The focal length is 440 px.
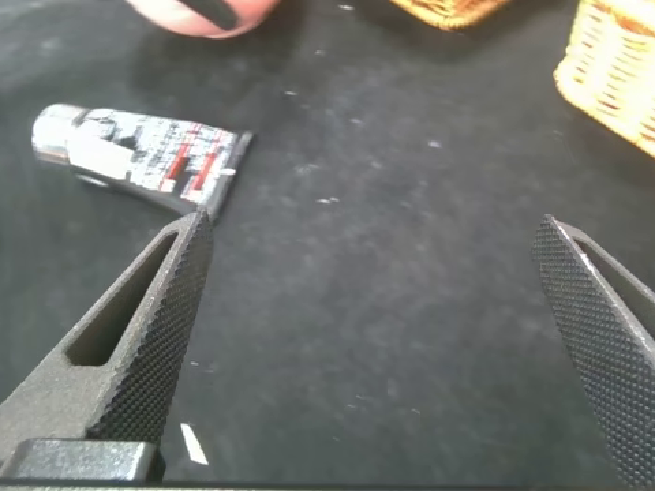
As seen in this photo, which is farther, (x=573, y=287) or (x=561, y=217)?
(x=561, y=217)

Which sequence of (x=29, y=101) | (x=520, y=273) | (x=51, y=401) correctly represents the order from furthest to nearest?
(x=29, y=101)
(x=520, y=273)
(x=51, y=401)

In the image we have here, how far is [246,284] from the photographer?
25.5 centimetres

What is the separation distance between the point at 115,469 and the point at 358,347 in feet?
0.55

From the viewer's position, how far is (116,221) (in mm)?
303

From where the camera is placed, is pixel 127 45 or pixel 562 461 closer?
pixel 562 461

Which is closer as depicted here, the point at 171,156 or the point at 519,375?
the point at 519,375

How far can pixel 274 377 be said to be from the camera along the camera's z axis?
0.739ft

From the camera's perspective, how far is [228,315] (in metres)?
0.25

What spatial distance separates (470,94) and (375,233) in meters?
0.11

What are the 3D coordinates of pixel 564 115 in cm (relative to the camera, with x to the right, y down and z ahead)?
(13.8, -7.6, 25.3)

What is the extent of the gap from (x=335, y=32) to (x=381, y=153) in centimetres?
12.8

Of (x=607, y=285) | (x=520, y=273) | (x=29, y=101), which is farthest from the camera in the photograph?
(x=29, y=101)

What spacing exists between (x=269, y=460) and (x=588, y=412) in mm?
143

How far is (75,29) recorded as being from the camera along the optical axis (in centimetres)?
43.9

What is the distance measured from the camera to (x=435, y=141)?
26.8 cm

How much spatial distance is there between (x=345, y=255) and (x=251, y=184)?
85mm

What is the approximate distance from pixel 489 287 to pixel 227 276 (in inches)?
5.72

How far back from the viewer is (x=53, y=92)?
15.54 inches

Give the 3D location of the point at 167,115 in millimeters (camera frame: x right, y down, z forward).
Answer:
(-123, -100, 343)

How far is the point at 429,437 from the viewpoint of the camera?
0.19 m

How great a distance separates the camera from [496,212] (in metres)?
0.24

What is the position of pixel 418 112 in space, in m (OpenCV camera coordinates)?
(0.058, -0.085, 0.282)
